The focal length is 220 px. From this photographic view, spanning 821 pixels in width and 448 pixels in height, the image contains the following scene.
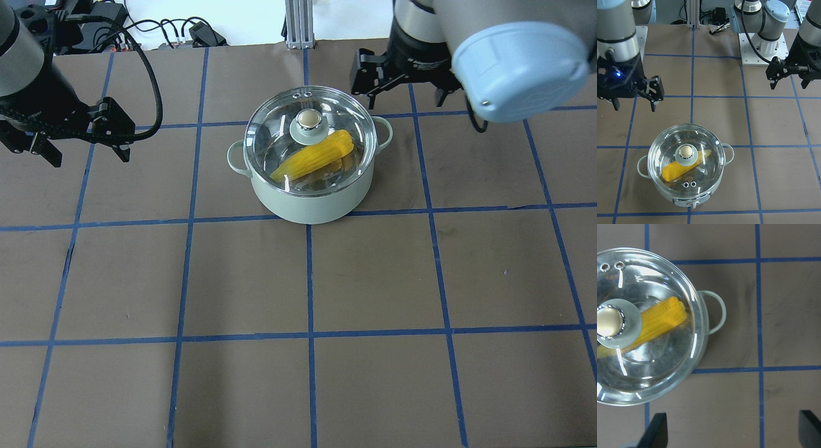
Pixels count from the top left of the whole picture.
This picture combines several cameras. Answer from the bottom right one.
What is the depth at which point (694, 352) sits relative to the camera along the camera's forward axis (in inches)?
12.94

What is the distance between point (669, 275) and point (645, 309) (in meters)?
0.112

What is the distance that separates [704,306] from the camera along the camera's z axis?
13.65 inches

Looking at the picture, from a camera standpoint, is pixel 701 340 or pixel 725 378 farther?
pixel 725 378

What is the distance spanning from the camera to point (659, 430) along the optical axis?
12.2 cm

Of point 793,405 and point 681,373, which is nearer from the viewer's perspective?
point 681,373

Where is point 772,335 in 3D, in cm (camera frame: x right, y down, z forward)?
(13.6, -0.1, 45.6)

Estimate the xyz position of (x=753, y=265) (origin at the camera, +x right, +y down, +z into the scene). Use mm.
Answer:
(96, -151, 458)

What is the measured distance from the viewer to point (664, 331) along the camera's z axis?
39.3 centimetres

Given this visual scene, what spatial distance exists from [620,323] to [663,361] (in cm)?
15.4

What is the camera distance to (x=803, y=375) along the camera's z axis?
0.454m

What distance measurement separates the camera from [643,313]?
14.84 inches

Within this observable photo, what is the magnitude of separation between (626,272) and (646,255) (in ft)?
0.186

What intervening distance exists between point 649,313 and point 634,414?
229 millimetres

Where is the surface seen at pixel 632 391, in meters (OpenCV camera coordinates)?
(-0.115, 0.084, 0.330)

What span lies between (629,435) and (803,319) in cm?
44.5

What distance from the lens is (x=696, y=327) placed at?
0.333 metres

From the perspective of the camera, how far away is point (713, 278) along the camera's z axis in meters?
0.460

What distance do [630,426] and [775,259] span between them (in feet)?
1.537

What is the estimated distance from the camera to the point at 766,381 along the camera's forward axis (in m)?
0.455
